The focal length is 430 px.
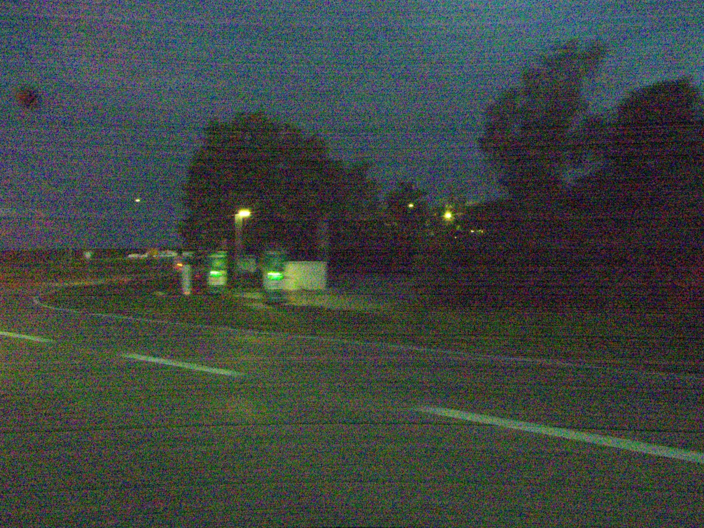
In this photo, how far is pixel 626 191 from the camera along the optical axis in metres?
25.1

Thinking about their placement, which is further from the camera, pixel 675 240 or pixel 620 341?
pixel 675 240

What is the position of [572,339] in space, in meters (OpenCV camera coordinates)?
(4.76, 1.58, 9.28)

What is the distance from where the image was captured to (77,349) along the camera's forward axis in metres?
8.31

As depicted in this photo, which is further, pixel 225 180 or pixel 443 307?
pixel 225 180

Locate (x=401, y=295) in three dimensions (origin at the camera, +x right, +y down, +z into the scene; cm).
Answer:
(280, 170, 2446)

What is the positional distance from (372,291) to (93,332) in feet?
59.5

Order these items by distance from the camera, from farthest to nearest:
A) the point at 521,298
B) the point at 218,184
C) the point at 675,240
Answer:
the point at 218,184 > the point at 521,298 > the point at 675,240

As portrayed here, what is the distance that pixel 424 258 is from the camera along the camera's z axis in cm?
1367

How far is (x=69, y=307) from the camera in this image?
16.9m

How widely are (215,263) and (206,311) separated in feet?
23.7

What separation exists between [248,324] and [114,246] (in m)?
25.8

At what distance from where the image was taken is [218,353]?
26.5 ft

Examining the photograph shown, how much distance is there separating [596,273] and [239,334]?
935 cm

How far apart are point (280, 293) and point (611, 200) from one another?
20.8 meters

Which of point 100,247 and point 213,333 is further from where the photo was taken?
point 100,247

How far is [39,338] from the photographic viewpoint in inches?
384

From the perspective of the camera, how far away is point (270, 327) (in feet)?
37.1

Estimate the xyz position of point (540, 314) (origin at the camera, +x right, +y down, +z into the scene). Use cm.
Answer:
(480, 125, 1095)

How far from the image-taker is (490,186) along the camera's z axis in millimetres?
30201

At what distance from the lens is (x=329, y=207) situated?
104ft

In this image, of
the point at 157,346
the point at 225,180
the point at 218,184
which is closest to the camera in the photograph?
the point at 157,346

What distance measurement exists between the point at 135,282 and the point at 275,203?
12.8 metres
